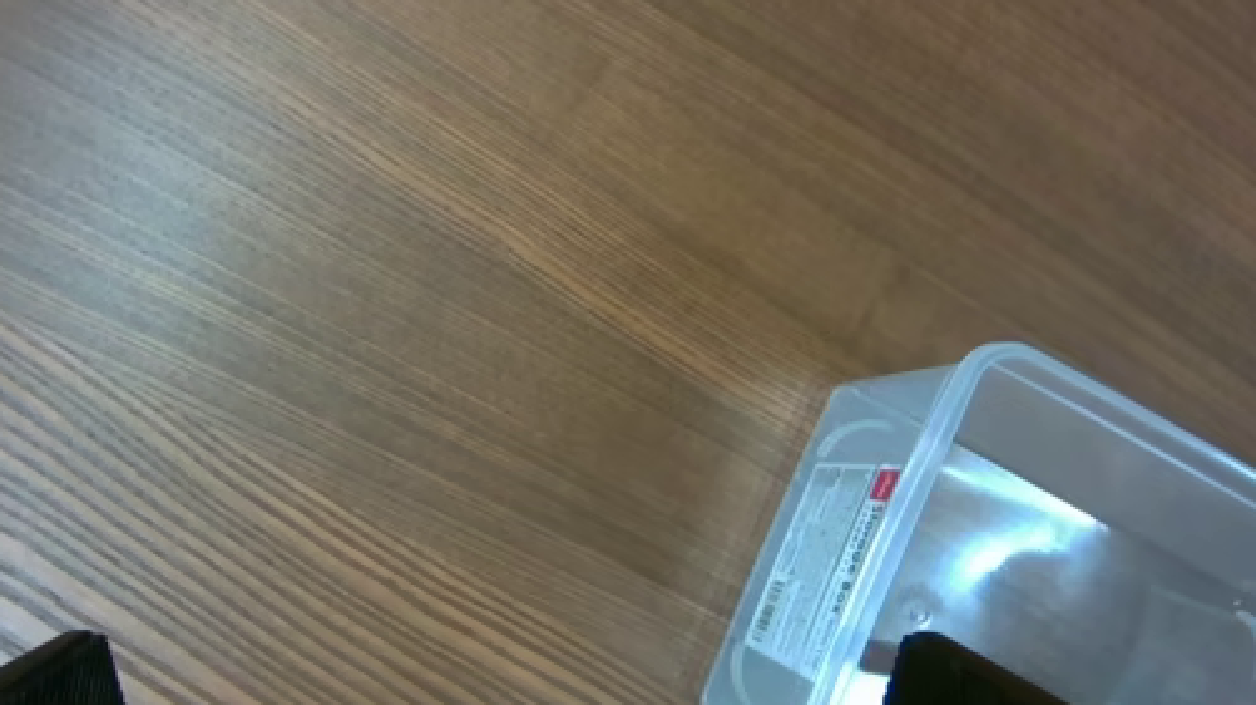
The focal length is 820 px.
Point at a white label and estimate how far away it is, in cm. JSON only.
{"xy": [841, 510], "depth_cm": 30.2}
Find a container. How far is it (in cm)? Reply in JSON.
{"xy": [1014, 518], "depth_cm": 37.9}
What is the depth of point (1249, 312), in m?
0.41
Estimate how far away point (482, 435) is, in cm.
33.7
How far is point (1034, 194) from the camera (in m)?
0.39
